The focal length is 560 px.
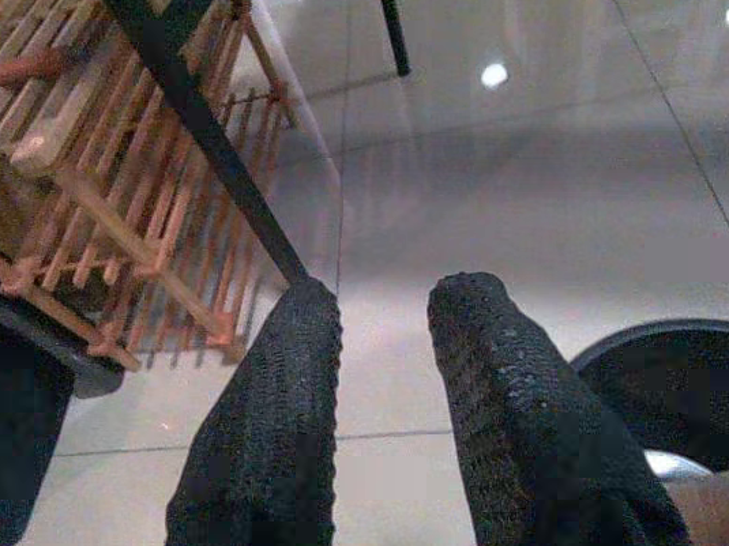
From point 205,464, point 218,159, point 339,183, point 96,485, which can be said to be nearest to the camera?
point 205,464

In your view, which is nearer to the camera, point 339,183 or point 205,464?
point 205,464

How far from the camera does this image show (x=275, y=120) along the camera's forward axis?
1.062 meters

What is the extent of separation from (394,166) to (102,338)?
538 millimetres

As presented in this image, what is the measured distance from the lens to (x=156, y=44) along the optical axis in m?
0.462

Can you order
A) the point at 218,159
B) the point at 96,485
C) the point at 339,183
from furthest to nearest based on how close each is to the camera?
the point at 339,183
the point at 96,485
the point at 218,159

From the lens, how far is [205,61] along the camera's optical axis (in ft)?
2.753

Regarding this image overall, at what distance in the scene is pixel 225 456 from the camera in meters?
0.061

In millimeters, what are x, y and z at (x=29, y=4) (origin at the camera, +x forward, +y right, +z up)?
(708, -448, 359)

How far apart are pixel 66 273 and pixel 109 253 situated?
8.1cm

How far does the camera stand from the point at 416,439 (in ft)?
2.298

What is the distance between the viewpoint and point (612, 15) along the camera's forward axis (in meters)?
1.042

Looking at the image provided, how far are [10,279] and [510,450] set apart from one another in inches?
29.13

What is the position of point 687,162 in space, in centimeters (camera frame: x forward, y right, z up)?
(83.3, 47.9, 16.4)

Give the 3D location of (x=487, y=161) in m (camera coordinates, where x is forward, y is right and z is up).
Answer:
(0.914, 0.200, 0.184)

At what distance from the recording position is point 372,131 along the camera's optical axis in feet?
3.337

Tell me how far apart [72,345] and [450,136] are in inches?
26.90

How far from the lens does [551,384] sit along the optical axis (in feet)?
0.215

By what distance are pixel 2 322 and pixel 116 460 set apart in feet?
0.817

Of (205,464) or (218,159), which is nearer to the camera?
(205,464)

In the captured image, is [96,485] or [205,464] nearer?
[205,464]

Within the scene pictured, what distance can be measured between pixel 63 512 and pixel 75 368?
0.646ft

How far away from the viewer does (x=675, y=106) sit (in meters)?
0.891
